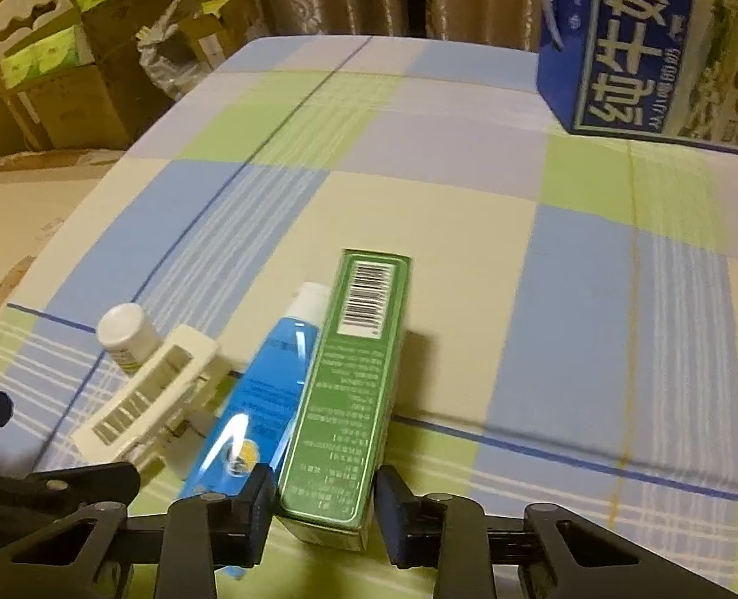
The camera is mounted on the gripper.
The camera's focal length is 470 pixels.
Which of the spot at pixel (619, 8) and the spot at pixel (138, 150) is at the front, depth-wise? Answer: The spot at pixel (619, 8).
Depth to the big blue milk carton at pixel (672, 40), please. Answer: Approximately 27.8 cm.
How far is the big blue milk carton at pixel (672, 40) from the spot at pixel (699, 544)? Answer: Approximately 34.2 cm.
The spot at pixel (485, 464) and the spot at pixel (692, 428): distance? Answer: Approximately 11.5 cm.
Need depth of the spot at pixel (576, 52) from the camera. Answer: Approximately 31.1 cm.
